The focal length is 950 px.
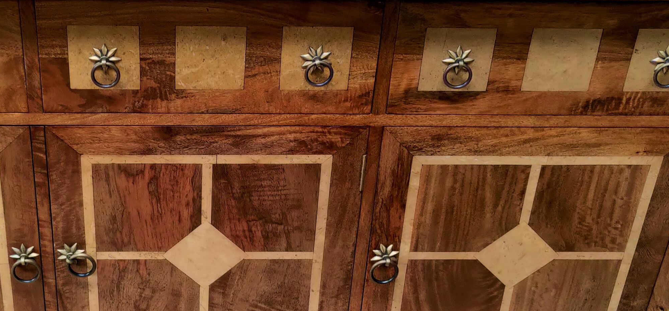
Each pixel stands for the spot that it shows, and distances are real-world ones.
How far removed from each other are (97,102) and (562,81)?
75 cm

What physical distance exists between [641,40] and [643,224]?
0.37 m

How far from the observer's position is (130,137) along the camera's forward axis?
1.54 m

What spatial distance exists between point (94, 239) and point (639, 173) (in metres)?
0.96

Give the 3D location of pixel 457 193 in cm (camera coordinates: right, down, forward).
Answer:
(21, 7, 169)

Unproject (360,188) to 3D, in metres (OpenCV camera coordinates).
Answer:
(0.04, 0.06, 1.66)

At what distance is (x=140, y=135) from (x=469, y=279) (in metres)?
0.68

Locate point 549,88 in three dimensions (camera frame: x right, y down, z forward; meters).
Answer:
(0.34, -0.11, 1.60)

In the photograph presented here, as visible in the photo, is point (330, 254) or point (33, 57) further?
point (330, 254)

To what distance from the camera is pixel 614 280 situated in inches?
72.7

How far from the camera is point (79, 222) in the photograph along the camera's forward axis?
162 cm

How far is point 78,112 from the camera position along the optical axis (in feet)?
4.92

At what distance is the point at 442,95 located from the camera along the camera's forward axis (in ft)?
5.18

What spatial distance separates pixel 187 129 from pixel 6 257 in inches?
16.6

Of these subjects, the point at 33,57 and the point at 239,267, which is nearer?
the point at 33,57

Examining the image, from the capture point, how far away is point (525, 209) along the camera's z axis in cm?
173

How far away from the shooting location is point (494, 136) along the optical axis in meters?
1.64

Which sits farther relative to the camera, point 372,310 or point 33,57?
point 372,310

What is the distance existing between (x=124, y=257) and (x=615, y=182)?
0.87 metres

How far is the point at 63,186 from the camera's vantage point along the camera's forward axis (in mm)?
1574

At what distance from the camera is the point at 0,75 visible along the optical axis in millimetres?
1441
